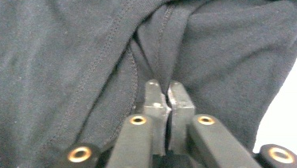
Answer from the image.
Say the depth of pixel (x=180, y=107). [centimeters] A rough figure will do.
Somewhere near 7 cm.
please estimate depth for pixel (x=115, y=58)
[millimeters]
Approximately 111 mm.
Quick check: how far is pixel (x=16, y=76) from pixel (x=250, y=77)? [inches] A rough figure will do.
It comes to 6 in.
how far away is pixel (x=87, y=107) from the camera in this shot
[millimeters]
Roughly 105 mm.
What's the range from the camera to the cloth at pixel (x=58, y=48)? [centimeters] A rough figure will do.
About 13 cm.
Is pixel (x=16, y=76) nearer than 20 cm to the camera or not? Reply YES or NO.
YES
